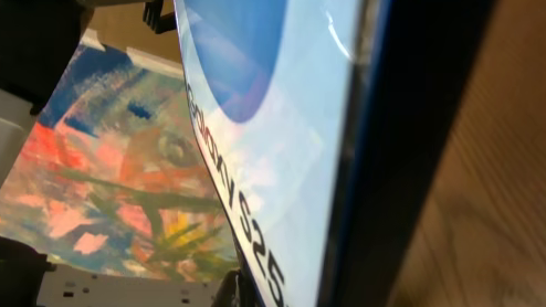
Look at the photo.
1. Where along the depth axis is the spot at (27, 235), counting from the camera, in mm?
1132 millimeters
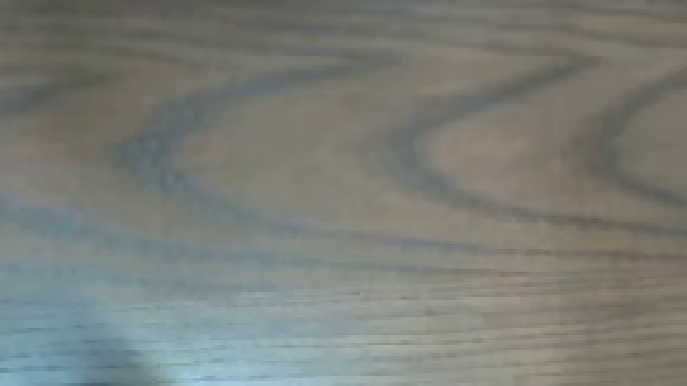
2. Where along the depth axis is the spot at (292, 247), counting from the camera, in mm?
357 millimeters
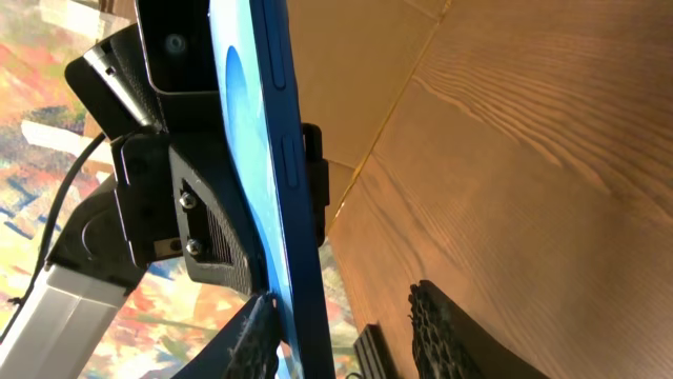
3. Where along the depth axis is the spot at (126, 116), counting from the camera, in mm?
214 millimeters
